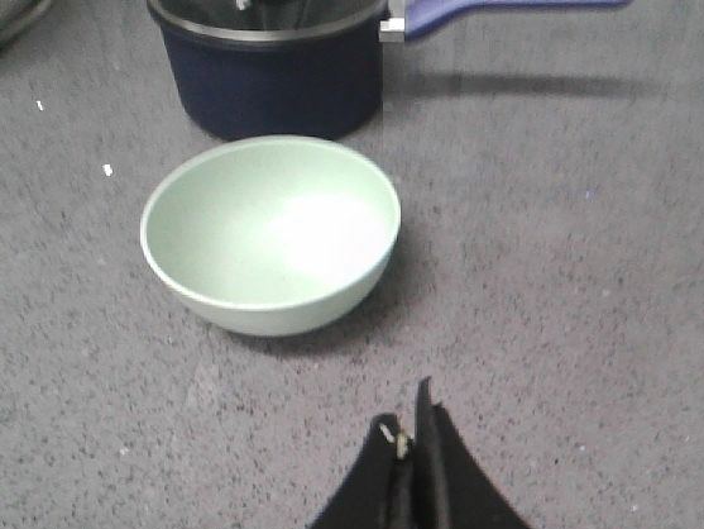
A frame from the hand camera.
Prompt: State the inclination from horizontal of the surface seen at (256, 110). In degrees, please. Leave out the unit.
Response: 86

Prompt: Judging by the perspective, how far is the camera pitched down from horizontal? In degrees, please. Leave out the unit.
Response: 46

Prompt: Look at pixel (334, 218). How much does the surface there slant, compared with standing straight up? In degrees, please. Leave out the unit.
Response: 37

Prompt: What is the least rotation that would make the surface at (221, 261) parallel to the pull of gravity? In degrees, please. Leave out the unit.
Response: 52

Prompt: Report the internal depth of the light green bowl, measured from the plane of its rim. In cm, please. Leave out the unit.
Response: 5.6

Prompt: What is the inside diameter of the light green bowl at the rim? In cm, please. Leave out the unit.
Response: 13.1

